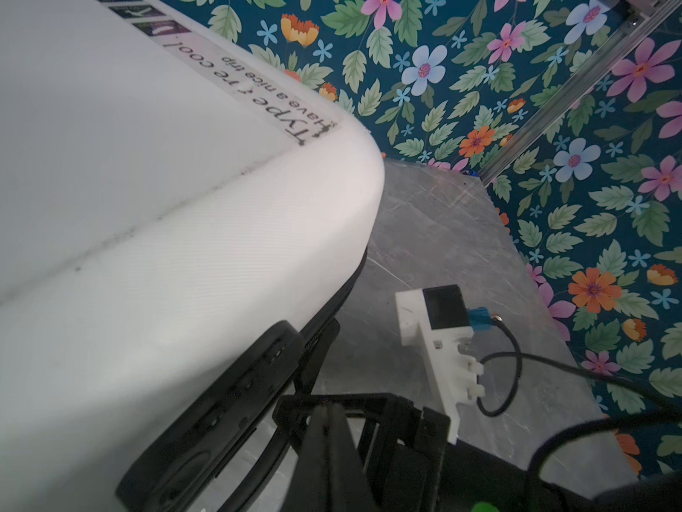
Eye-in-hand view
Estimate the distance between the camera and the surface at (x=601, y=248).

24.0 inches.

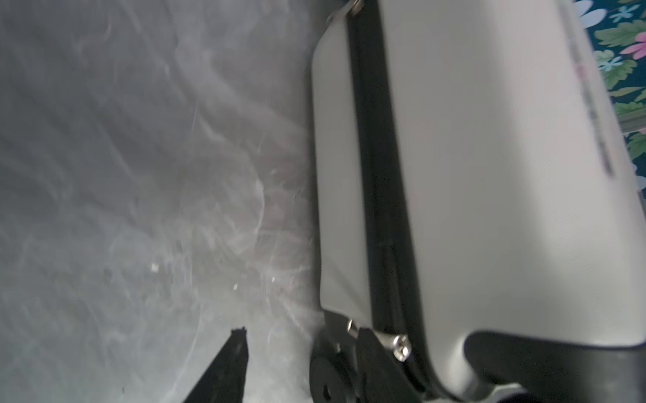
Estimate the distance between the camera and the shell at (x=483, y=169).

5.9 inches.

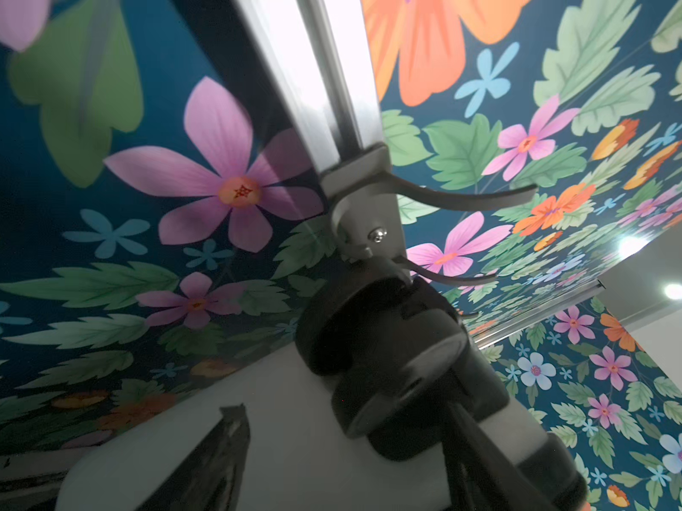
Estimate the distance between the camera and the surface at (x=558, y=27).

5.4 inches.

